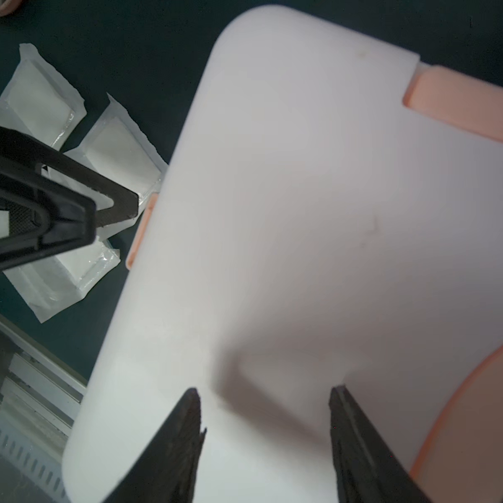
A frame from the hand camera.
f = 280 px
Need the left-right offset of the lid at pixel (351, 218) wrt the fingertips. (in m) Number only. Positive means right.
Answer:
+0.032
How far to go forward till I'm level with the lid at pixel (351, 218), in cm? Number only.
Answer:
3.1
